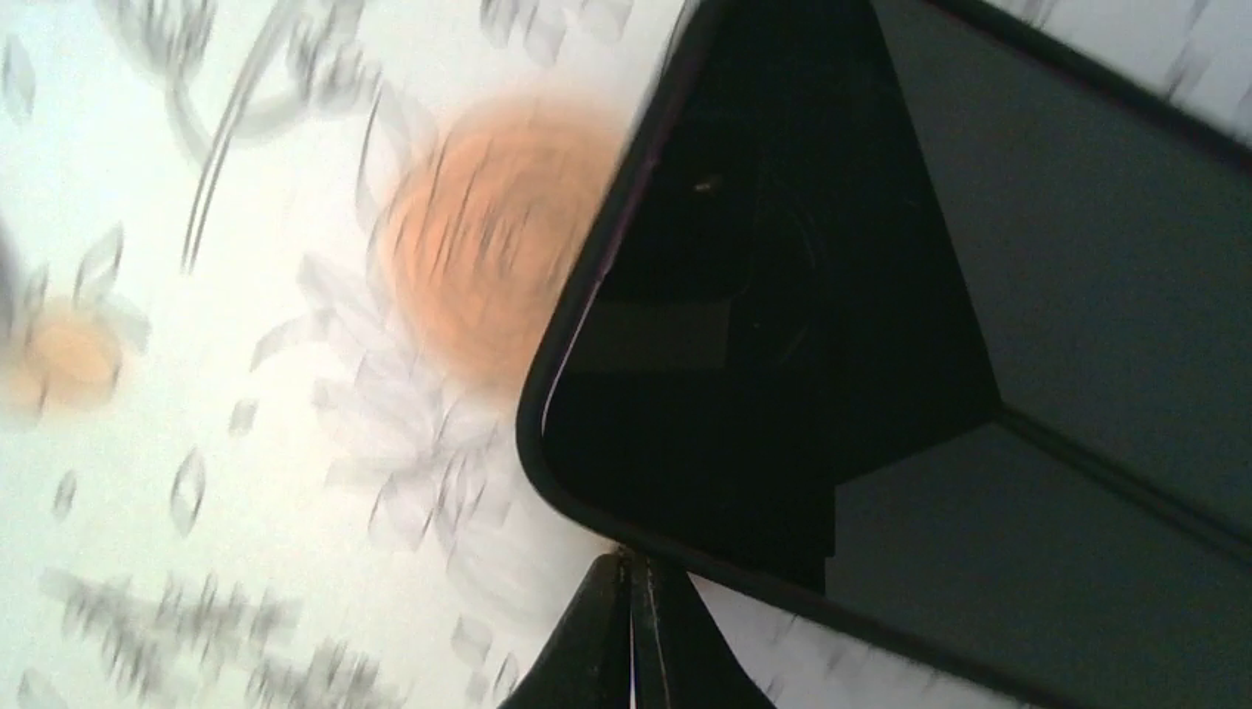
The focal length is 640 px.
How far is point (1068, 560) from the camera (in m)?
0.09
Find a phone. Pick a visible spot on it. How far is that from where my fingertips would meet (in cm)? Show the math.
Where the fingertips would meet: pixel (641, 585), depth ≈ 9.5 cm
Phone: pixel (889, 392), depth ≈ 8.7 cm
Forward = object depth - fingertip depth = 8.7 - 9.5 = -0.8 cm
Right of the fingertips ≈ 3.4 cm
Down from the fingertips ≈ -3.0 cm
Total distance = √(forward² + right² + down²) = √((-0.8)² + 3.4² + (-3.0)²) = 4.6 cm
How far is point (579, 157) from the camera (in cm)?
8.2
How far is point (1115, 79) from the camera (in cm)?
8.1
